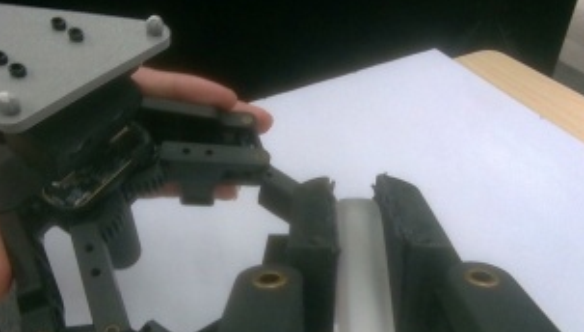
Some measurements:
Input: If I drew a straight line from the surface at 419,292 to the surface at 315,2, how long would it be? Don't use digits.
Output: One hundred fourteen centimetres.
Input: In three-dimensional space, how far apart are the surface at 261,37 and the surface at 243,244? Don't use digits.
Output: Eighty centimetres.
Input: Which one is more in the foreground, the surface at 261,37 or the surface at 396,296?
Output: The surface at 396,296.
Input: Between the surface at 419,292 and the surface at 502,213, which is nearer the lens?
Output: The surface at 419,292.
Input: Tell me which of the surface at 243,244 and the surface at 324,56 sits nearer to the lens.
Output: The surface at 243,244.
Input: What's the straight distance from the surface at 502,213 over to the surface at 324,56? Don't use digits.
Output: Ninety-five centimetres.
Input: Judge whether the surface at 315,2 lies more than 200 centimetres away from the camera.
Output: No.
